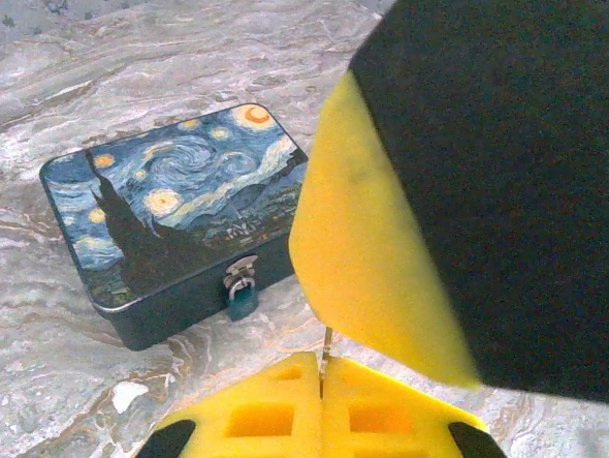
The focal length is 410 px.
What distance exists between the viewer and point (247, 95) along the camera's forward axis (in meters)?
0.466

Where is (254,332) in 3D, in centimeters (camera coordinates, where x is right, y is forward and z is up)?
(-3.8, 30.6, -7.8)

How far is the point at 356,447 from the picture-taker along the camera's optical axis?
5.8cm

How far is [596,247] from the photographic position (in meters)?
0.032

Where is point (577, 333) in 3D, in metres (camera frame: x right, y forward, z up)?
(0.023, 0.034, -0.009)

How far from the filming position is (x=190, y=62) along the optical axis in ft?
1.598

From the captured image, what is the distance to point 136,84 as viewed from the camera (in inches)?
17.74

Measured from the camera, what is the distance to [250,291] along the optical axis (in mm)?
297

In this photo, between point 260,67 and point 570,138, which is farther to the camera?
point 260,67

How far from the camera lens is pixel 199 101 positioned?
1.470 ft

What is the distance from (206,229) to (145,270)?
0.046 meters

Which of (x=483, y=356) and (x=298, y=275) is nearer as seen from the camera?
(x=483, y=356)

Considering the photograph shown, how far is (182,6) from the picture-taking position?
0.558m

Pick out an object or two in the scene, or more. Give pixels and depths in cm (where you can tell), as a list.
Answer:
- key (326,343)
- padlock (242,298): 29.2 cm
- tin box (177,202): 27.3 cm

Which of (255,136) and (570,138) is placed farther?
(255,136)

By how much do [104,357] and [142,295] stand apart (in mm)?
84

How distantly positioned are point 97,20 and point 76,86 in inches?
5.29

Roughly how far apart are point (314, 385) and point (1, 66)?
0.525m
